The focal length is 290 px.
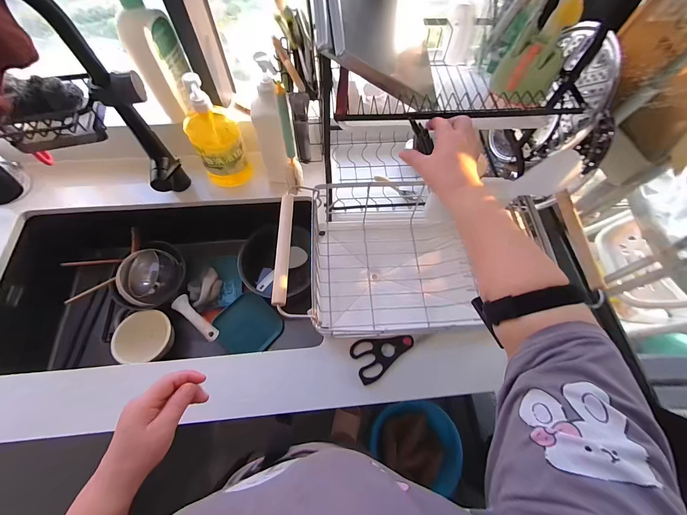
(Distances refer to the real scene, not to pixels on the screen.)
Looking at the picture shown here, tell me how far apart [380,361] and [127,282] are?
25.61 inches

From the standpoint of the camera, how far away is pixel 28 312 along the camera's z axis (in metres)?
0.689

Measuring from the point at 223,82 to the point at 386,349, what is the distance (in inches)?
26.97

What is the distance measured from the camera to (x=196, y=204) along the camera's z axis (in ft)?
2.324

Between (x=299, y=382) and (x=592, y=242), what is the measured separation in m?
1.202

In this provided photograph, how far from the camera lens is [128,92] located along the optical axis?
49.3 centimetres

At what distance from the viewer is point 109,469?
311 mm

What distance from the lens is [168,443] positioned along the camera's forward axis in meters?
0.337

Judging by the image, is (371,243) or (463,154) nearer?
(463,154)

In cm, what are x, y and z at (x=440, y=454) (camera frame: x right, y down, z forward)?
(35.2, 71.1, 105.6)

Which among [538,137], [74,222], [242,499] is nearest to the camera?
[242,499]

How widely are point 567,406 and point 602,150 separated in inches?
21.77

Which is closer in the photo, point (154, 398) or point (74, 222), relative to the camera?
point (154, 398)

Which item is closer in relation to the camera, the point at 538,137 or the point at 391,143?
the point at 538,137

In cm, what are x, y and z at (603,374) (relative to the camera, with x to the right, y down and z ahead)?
(20.6, 9.3, 23.2)

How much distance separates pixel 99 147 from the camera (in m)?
0.867

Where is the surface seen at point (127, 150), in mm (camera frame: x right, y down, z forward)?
(-697, -346, 943)

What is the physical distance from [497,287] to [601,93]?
45.7 cm

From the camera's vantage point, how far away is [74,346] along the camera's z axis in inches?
29.27

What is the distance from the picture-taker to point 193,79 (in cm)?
51.9

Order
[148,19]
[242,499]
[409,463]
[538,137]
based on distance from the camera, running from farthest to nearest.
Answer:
[409,463]
[538,137]
[148,19]
[242,499]

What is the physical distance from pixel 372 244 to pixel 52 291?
817mm

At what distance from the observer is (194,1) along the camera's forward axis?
1.707ft
